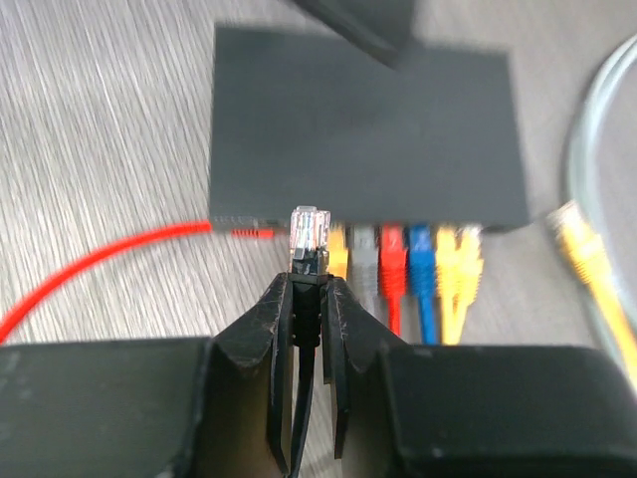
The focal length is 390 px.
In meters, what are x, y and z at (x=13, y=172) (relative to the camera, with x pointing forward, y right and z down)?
(0.197, -0.156, -0.034)

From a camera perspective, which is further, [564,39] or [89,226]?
[564,39]

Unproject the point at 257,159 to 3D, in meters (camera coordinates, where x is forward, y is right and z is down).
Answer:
(0.179, -0.029, -0.036)

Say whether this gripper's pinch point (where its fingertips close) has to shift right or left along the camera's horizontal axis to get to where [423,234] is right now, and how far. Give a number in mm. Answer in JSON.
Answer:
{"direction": "right", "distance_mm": 53}

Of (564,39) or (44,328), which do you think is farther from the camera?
(564,39)

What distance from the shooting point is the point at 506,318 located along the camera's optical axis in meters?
0.212

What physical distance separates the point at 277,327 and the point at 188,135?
15.3cm

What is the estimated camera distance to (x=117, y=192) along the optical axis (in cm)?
20.1

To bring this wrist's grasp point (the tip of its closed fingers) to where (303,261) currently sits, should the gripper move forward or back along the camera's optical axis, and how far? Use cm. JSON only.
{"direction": "back", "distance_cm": 2.0}

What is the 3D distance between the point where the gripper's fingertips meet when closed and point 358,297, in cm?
4.1

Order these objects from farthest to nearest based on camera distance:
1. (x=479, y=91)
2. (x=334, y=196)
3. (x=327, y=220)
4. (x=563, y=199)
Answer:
(x=563, y=199) → (x=479, y=91) → (x=334, y=196) → (x=327, y=220)

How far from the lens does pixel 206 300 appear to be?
0.646 ft

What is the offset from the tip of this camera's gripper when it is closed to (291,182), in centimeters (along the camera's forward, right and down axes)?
(3.0, -1.0, -4.4)

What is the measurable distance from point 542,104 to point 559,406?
25.7 centimetres

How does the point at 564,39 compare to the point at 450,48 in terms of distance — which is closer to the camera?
the point at 450,48

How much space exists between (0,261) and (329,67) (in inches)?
7.41

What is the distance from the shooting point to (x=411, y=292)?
0.644 ft

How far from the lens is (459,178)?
0.632 feet

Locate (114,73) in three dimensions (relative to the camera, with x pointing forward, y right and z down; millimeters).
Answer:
(211, -112, -91)

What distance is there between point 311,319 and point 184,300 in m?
0.095

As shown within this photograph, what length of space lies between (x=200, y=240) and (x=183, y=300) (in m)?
0.031

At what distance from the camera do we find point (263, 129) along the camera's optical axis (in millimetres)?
182

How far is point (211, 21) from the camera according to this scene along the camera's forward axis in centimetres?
22.3

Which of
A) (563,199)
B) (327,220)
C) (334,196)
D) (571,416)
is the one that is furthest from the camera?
(563,199)

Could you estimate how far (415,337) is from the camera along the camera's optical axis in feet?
0.672

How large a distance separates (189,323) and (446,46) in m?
0.197

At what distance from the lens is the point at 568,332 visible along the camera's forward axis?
0.704ft
